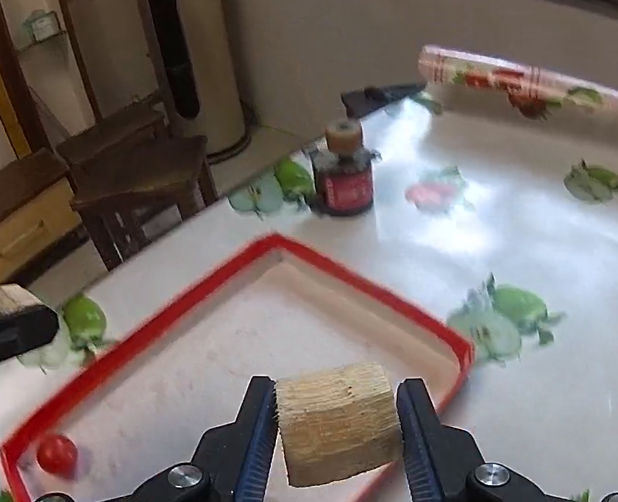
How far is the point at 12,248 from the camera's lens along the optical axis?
148.9 cm

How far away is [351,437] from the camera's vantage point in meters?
0.104

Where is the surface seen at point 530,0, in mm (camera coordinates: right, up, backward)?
(618, 729, -1038)

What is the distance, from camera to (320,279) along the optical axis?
37.3 centimetres

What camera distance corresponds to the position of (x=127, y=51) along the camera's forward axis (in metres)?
1.890

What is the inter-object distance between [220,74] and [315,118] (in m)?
0.484

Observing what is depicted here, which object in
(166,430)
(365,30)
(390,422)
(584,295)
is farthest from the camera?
(365,30)

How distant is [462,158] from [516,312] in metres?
0.235

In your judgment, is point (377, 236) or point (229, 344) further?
point (377, 236)

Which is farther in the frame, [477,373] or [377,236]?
[377,236]

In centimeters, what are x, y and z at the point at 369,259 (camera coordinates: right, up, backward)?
(5.3, -0.7, -39.4)

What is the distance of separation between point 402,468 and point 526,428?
8.7cm

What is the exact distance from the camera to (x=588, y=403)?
0.258 metres

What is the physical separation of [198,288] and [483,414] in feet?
0.767

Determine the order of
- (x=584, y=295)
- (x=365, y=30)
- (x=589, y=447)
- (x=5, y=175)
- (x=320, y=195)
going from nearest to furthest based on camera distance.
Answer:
(x=589, y=447), (x=584, y=295), (x=320, y=195), (x=365, y=30), (x=5, y=175)

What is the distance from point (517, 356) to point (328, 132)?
0.808 feet

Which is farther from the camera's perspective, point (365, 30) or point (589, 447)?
point (365, 30)

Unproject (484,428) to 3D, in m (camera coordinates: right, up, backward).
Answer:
(0.113, -0.114, -0.261)

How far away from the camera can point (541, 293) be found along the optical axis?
1.106ft

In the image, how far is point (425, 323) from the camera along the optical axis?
1.001ft

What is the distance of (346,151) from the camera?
399 millimetres

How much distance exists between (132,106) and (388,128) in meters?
1.378

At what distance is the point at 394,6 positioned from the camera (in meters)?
1.381
